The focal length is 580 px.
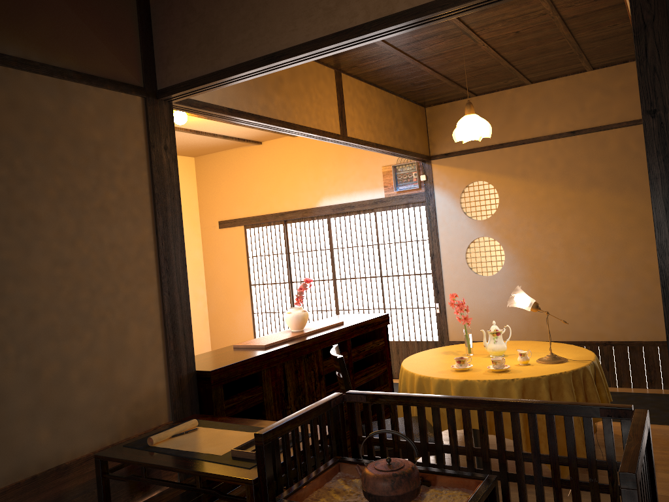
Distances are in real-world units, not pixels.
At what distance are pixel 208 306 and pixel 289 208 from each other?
1966 mm

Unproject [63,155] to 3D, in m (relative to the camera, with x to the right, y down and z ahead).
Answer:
(-1.22, -0.36, 2.61)

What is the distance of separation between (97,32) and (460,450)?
8.27 feet

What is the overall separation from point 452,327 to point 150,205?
13.7ft

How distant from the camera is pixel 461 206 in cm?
628

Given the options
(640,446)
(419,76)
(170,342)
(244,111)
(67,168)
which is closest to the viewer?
(640,446)

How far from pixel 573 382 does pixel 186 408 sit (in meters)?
2.27

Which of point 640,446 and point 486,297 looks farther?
point 486,297

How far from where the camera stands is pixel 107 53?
2865 mm

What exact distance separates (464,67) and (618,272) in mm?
2417

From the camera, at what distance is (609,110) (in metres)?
5.49

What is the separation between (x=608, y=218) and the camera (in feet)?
18.1

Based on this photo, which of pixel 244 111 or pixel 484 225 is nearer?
pixel 244 111

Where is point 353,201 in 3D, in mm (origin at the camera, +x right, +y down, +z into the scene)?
(223, -391, 6950)

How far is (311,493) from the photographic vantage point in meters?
2.06

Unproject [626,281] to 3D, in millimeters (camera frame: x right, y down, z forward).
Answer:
(2748, 443, 5443)

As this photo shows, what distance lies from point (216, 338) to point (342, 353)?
4.25m

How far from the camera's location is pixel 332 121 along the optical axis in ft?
15.3

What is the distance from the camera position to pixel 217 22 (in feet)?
9.42

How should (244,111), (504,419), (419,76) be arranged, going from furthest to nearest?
(419,76), (244,111), (504,419)

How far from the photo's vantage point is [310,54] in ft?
8.59

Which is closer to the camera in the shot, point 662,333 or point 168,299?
point 168,299

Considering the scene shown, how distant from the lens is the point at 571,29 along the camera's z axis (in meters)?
4.38
